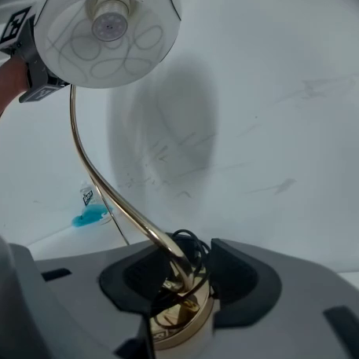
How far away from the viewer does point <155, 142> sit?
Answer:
19.9 cm
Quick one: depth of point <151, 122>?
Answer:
19.4 cm
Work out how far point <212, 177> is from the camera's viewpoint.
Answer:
14.3 cm
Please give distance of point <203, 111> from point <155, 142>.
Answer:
10.1 cm
